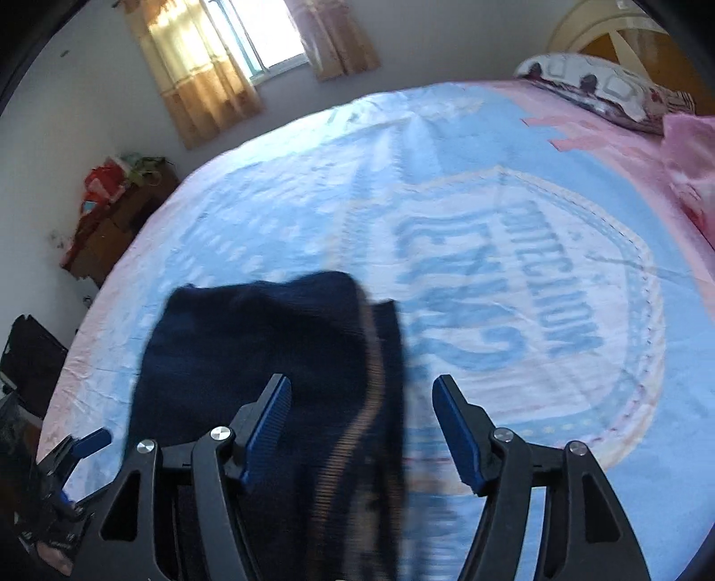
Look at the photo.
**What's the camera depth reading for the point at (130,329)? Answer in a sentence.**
The distance between the lens and the point at (130,329) is 0.350 metres.

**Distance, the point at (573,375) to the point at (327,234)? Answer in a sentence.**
A straight line from the point at (573,375) to the point at (327,234) would be 0.264 metres long.

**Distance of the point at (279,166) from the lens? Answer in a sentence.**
The point at (279,166) appears at a camera distance of 0.521 metres.

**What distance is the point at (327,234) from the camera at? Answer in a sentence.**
The z-distance from the camera to the point at (327,234) is 0.292 metres.

